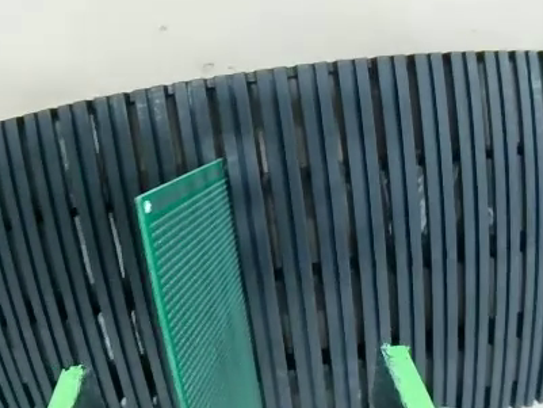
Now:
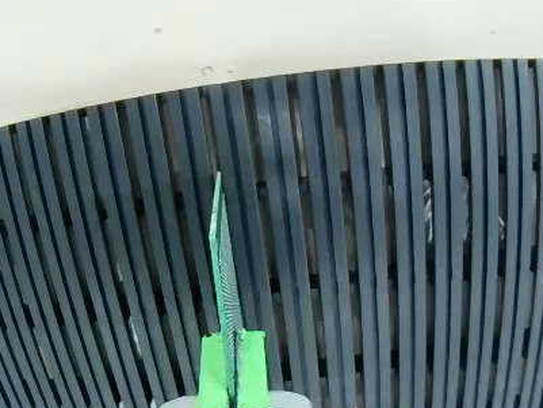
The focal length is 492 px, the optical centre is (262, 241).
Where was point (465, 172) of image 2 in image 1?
[454, 158]
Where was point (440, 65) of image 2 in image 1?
[428, 57]
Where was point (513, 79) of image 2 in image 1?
[496, 69]
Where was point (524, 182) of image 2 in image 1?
[510, 166]
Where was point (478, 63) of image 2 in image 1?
[463, 55]
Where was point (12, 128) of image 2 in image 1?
[19, 122]
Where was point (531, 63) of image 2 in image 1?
[511, 54]
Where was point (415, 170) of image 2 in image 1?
[408, 157]
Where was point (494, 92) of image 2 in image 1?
[479, 82]
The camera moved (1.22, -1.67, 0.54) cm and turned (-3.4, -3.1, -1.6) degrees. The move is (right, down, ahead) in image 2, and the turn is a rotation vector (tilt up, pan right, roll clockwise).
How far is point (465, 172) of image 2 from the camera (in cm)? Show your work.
Match in image 1: (454, 158)
Lens distortion: too large to triangulate
Depth: about 18.4 cm
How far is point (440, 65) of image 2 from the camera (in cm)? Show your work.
Match in image 1: (428, 57)
Lens distortion: too large to triangulate
Depth: about 16.9 cm
